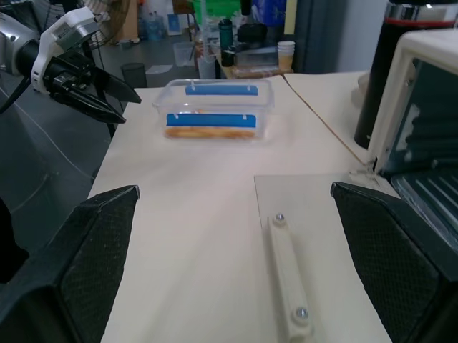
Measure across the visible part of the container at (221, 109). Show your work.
Real size: about 18.5 cm
Edges: (157, 109), (270, 109)
Size in pixels = 270 - 157 = 113 px
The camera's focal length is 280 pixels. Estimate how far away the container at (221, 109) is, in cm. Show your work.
Distance = focal length * real size / size in pixels = 280 * 18.5 / 113 = 45.8 cm
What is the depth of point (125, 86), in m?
0.411
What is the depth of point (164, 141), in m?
0.498
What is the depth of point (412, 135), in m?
0.312
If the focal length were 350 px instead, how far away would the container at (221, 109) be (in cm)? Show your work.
Distance = focal length * real size / size in pixels = 350 * 18.5 / 113 = 57.3 cm
